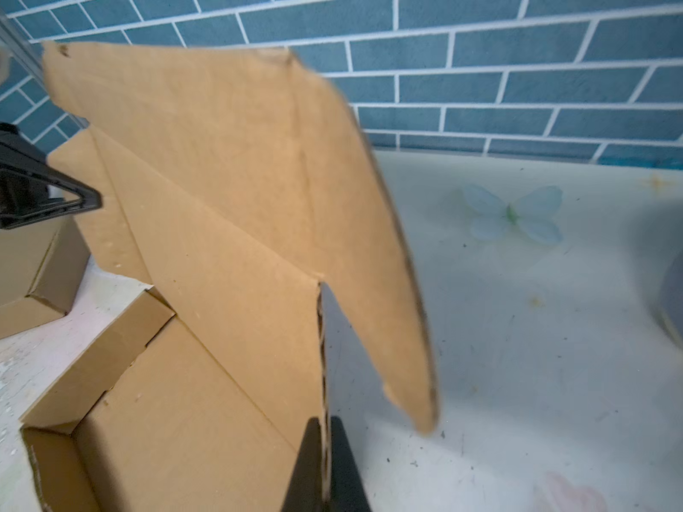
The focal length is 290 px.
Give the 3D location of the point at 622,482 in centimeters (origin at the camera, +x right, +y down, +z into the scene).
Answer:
(19.8, 15.0, 21.2)

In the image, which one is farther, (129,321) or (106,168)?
(129,321)

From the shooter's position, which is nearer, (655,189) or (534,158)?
(655,189)

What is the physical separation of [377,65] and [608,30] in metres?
0.23

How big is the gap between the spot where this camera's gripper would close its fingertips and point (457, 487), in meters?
0.20

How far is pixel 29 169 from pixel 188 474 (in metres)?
0.28

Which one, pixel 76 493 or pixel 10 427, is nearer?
pixel 76 493

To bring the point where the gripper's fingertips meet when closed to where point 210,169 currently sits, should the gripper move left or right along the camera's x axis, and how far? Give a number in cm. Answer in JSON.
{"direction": "left", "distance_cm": 3.6}

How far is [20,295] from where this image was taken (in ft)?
1.14

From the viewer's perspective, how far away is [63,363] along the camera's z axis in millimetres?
343

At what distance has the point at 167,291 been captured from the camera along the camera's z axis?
0.28 meters

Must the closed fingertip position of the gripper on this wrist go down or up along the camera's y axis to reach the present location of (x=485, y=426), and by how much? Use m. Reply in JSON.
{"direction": "down", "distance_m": 0.077}

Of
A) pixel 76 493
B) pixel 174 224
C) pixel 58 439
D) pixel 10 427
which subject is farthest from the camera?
pixel 10 427

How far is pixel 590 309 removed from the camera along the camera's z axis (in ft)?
0.91

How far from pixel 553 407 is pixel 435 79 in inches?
14.11

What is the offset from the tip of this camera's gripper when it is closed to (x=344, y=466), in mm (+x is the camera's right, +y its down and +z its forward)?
(8, -5, -22)

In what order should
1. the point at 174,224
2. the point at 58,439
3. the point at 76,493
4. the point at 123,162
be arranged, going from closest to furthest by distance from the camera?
the point at 174,224 → the point at 123,162 → the point at 76,493 → the point at 58,439

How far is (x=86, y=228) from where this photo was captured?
273 millimetres

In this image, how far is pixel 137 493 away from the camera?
0.793ft

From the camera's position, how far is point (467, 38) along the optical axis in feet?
1.12

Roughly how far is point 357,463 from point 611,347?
235 millimetres

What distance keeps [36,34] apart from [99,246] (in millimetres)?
601

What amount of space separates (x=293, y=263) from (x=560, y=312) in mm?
293

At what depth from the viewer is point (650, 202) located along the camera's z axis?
328 mm

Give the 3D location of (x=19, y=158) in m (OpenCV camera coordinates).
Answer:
(-0.265, -0.075, 0.222)

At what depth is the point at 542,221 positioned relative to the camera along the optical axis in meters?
0.34

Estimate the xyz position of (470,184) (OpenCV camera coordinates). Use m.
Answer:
(0.161, -0.083, 0.382)
